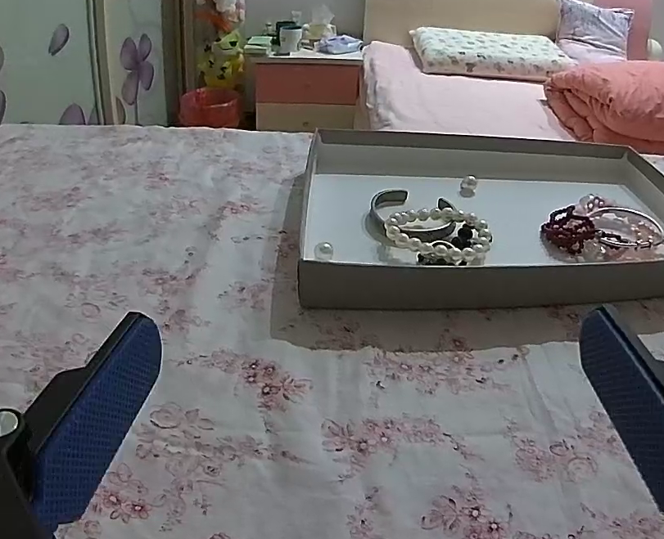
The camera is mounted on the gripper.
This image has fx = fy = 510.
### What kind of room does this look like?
A bedroom

### Find the distance between the shallow grey cardboard tray seen at (504, 285) and the camera.
28.7 cm

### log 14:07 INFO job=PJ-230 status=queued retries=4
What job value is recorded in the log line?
The job value recorded is PJ-230.

### Checking: how far is pixel (470, 527) from my camera right now?
18.7 cm

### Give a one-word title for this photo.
Jewelry

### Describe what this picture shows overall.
A shallow grey box holding several pieces of jewelry, including a string of pearly beads and a silver-coloured cuff, sits on a floral cloth. Two dark blue gripper fingers reach in from the left and right edges. Behind it are a bed with pink bedding and a small bedside cabinet with items on top.

